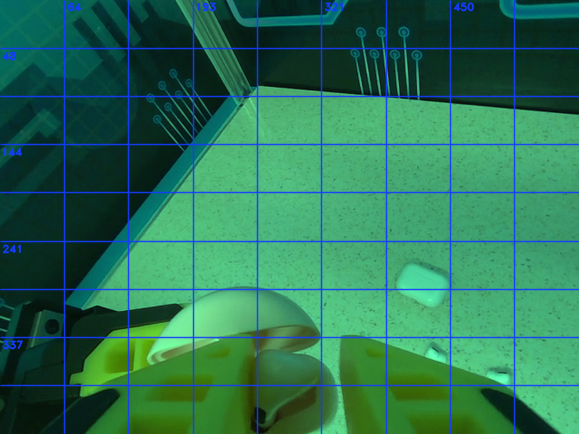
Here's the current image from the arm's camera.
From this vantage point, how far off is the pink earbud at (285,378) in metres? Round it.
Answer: 0.09
